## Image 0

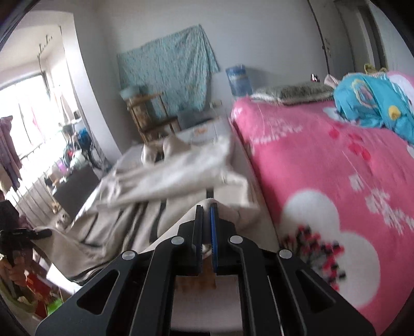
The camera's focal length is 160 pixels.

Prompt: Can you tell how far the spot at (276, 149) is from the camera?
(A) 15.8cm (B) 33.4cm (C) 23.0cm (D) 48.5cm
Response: B

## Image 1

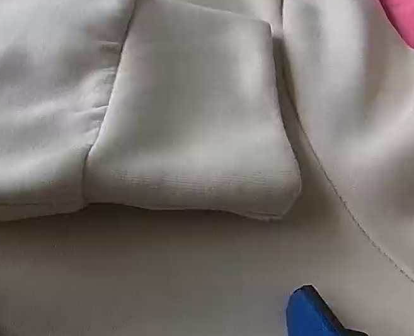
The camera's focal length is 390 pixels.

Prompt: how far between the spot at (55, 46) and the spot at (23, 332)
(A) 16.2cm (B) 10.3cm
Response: B

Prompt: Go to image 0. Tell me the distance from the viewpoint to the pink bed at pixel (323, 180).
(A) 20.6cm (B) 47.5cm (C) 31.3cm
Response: A

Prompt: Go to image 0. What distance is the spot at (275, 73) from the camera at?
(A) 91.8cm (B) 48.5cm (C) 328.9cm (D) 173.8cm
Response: D

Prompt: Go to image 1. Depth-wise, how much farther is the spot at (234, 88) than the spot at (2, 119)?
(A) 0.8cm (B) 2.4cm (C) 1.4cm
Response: B

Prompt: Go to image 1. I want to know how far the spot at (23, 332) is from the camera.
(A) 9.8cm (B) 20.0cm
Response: A

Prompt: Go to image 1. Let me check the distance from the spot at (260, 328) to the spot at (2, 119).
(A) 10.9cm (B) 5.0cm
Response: A

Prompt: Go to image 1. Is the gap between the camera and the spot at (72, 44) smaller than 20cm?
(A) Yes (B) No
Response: A

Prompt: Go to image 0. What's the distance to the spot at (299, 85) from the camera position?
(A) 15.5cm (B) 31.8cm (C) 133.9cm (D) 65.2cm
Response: D

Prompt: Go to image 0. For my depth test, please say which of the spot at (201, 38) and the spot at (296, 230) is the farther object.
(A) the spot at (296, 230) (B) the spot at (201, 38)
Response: B

